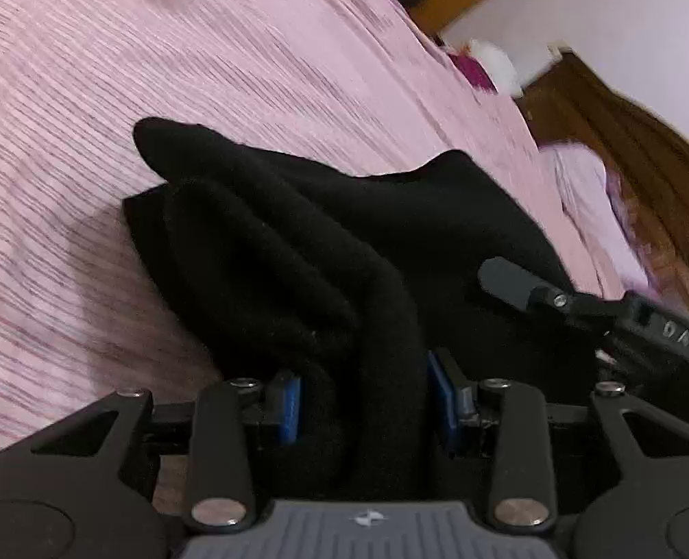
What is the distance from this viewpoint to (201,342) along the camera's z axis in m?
0.240

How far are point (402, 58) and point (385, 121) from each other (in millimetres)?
488

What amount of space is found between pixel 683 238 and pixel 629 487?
1.875 metres

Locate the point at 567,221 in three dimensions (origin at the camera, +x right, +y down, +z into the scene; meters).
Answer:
(0.663, -0.167, 1.409)

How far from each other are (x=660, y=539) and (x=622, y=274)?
1572mm

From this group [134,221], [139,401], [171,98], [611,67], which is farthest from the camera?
[611,67]

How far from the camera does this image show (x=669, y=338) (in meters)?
0.181

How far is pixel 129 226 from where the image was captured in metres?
0.238

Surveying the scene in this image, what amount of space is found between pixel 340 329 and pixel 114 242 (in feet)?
0.443

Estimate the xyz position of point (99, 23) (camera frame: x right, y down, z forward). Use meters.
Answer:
(-0.172, -0.172, 0.289)

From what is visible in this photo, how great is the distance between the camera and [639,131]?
1.803m

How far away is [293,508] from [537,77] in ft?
8.482

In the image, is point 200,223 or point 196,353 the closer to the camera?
point 200,223

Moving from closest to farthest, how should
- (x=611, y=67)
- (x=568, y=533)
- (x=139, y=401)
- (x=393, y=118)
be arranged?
(x=568, y=533)
(x=139, y=401)
(x=393, y=118)
(x=611, y=67)

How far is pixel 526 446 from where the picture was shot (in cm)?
7.9

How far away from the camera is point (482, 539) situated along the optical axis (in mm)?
57

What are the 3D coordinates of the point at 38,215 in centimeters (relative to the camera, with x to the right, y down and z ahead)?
(-13.8, -2.6, 19.8)

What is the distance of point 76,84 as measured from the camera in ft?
0.824

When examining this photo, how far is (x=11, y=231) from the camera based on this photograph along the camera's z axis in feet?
0.599

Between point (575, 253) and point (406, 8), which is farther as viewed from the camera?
point (406, 8)

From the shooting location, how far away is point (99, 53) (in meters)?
0.277

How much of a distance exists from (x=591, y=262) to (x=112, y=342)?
4.501ft

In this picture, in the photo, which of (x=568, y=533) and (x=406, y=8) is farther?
(x=406, y=8)
